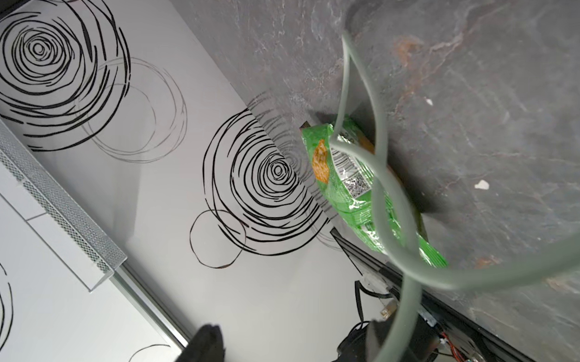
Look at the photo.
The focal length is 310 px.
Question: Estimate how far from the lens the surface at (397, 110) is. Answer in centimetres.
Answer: around 19.0 centimeters

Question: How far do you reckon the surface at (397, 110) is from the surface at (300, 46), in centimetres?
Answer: around 10.0 centimeters

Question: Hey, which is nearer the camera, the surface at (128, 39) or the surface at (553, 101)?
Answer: the surface at (553, 101)

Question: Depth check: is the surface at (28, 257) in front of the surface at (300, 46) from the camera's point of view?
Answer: no

